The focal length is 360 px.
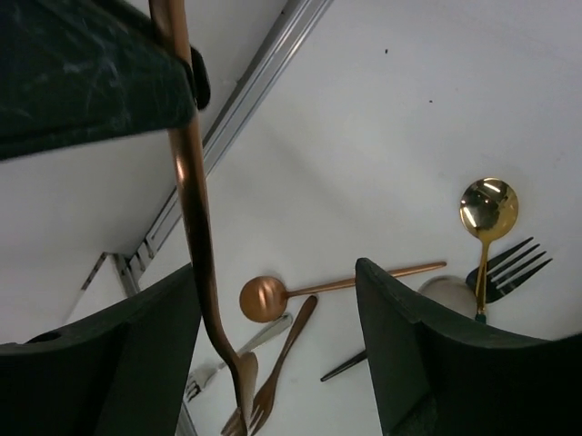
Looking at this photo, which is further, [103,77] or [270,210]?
[270,210]

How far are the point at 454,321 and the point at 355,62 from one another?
1.189 ft

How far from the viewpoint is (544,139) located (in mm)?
266

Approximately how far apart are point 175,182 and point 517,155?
0.526 meters

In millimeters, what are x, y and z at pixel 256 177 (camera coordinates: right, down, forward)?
(-44, -53, 442)

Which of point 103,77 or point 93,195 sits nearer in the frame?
point 103,77

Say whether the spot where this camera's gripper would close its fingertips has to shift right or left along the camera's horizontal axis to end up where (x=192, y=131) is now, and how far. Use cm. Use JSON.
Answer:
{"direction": "left", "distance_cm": 1.7}

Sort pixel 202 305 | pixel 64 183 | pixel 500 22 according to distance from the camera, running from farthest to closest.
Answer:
pixel 64 183, pixel 500 22, pixel 202 305

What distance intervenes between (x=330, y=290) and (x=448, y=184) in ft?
0.475

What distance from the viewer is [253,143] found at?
1.507 feet

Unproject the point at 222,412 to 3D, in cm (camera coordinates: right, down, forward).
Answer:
(-8.0, 21.9, 40.6)

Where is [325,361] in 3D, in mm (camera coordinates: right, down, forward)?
(31, 135, 341)

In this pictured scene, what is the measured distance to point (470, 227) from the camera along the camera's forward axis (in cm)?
27.7

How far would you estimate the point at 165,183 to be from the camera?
2.046ft

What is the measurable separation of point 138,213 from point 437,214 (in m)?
0.512

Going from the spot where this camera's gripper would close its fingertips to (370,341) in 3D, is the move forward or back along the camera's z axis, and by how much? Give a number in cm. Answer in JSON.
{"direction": "back", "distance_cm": 2.8}

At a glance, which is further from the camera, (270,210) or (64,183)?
(64,183)

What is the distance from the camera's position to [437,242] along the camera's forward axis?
29.9 cm

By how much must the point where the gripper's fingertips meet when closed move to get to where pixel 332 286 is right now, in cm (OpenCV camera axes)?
(4.4, 4.5, 19.9)

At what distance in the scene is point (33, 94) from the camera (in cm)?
6.8

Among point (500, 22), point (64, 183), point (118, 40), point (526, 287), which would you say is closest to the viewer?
point (118, 40)

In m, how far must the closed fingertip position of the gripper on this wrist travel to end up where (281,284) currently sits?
0.241

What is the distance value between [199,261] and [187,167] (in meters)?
0.031

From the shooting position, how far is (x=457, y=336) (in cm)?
6.9

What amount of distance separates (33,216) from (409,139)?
53.1cm

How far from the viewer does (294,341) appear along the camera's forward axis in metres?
0.365

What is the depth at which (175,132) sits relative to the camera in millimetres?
80
